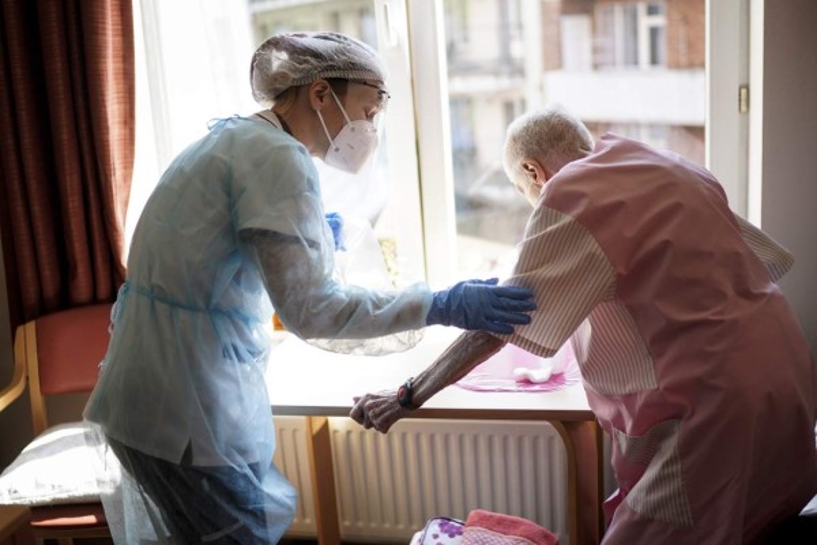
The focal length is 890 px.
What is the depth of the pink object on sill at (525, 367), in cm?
222.3
